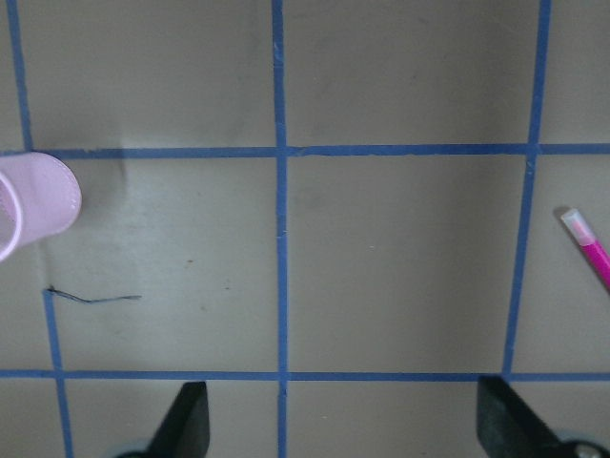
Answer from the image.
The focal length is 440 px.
**Question:** What translation of the gripper, in its own frame, lands the fingertips on the pink pen? Report lengths in centimeters. Number only. Use signs: + is right and up and forward.
**Answer:** [24.6, 4.3, 27.2]

